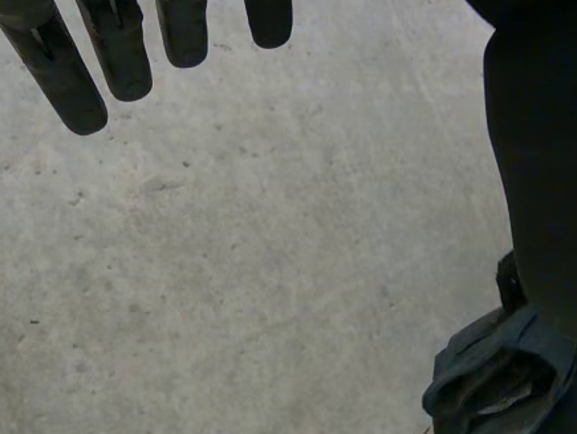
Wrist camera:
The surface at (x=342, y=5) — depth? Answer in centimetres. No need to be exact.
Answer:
127
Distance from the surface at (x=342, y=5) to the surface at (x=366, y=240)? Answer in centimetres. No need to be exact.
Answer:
59
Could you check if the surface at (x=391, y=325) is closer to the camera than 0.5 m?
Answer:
no
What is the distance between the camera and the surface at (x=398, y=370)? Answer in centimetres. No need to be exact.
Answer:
98
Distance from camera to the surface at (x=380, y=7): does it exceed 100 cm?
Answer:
yes
